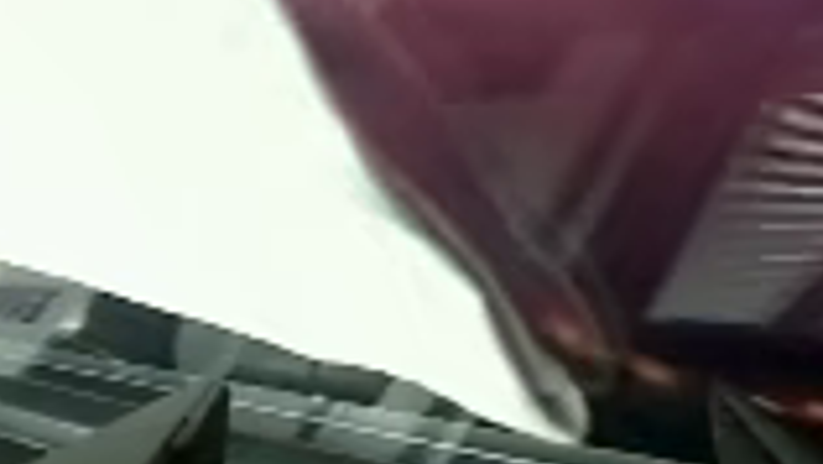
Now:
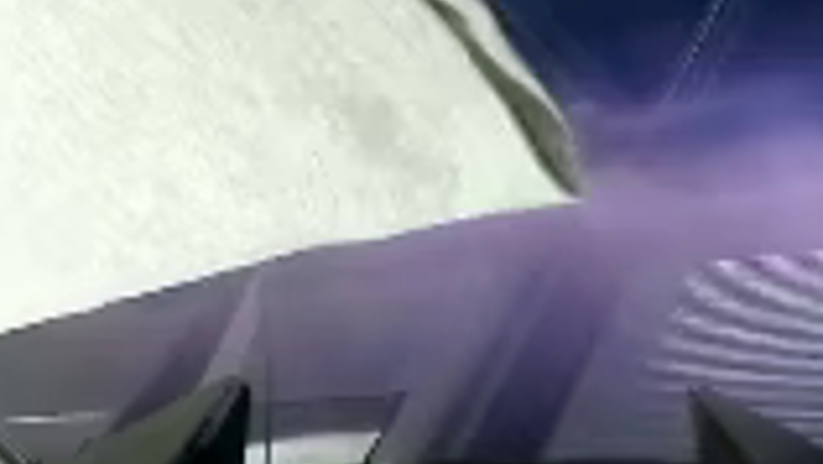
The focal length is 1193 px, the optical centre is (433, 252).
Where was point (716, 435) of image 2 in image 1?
on the gripper
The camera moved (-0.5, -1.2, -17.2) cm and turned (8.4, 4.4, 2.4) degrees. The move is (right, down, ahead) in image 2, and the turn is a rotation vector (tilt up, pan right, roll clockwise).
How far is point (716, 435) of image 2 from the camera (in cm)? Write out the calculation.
In image 1: it moves with the camera, so can't triangulate
Depth by eye ≈ 15.3 cm
